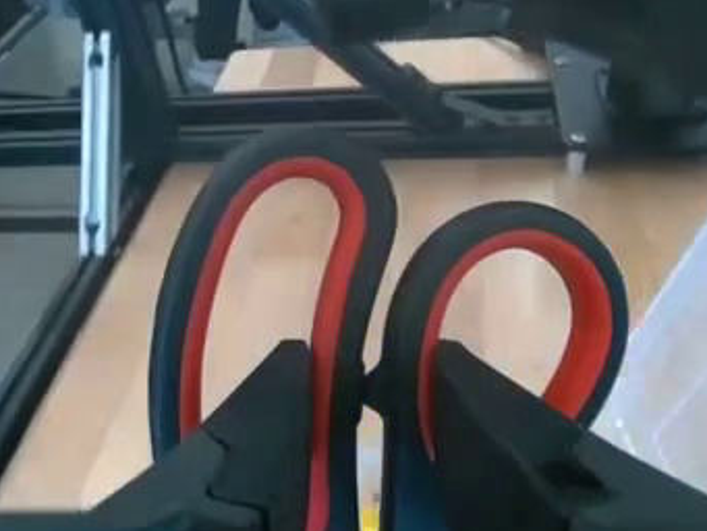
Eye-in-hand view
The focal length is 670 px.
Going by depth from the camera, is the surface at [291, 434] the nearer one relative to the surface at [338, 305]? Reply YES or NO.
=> YES.
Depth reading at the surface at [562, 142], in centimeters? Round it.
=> That's 46 centimetres.
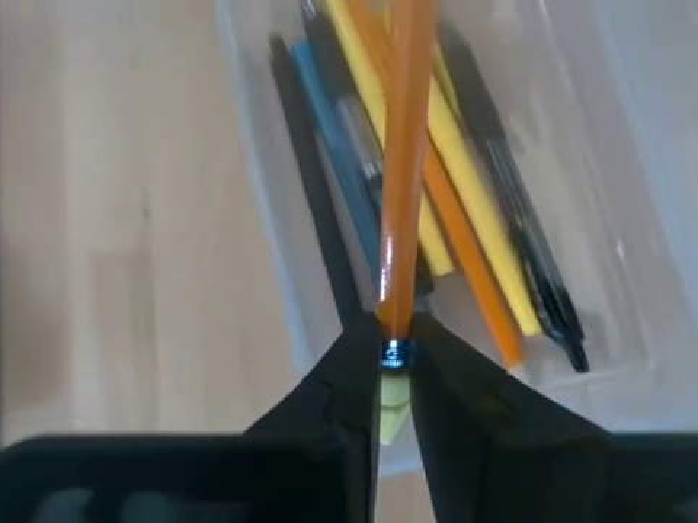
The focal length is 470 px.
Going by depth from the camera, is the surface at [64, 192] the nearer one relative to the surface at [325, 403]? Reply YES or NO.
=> NO.
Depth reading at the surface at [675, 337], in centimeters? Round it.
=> That's 16 centimetres.
